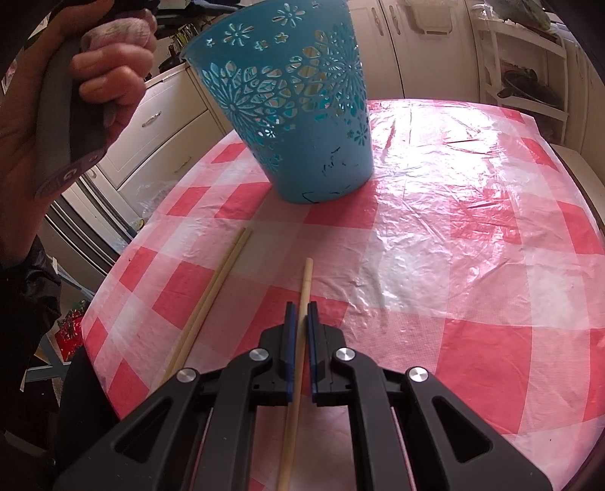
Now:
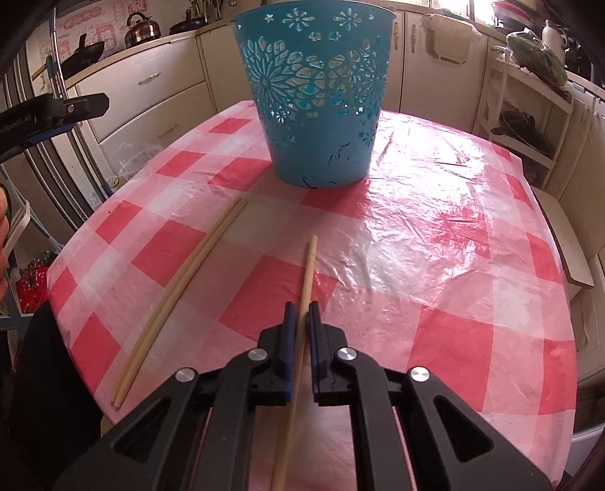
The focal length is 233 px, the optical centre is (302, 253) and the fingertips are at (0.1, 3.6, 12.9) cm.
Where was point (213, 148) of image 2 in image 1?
[216, 179]
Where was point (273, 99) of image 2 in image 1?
[246, 122]
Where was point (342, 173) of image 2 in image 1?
[342, 180]
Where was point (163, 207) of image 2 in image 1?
[175, 249]
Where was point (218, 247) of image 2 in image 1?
[227, 284]
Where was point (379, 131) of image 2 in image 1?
[379, 124]
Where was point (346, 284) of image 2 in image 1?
[357, 307]
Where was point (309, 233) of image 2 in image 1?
[312, 255]
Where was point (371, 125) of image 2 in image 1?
[360, 122]
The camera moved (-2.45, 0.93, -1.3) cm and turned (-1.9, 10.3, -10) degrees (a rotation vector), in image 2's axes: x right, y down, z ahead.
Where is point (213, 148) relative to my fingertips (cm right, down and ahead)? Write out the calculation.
In image 1: (216, 179)
Lens distortion: too large to triangulate
Depth ≈ 27.6 cm
Right of the camera ≈ -12.1 cm
Down from the camera ≈ -14.2 cm
From the fingertips = (right, down, depth) − fingertips = (-12.1, -14.2, 27.6) − (0.1, 3.6, 12.9) = (-12.2, -17.8, 14.7) cm
Between the fingers? no
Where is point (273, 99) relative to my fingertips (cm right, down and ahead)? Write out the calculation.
In image 1: (246, 122)
Lens distortion: large, but it has little effect on this depth
With the camera's turn undone = (246, 122) rotated by (1.9, -10.3, 10) degrees = (225, 92)
Shift in x = 225 − 273 = -48 px
Pixels from centre = 225 − 302 = -77 px
Depth = (focal length × move right − pixels from centre × move ahead) ÷ shift = (233 × (-2.45) − (-77) × (-1.3)) ÷ (-48) = (-570.85 − 100.1) ÷ (-48) = -670.95 ÷ (-48) = 14.0 cm
Right of the camera ≈ -2.1 cm
Down from the camera ≈ -11.0 cm
From the fingertips = (right, down, depth) − fingertips = (-2.1, -11.0, 14.0) − (0.1, 3.6, 12.9) = (-2.2, -14.6, 1.1) cm
Between the fingers? no
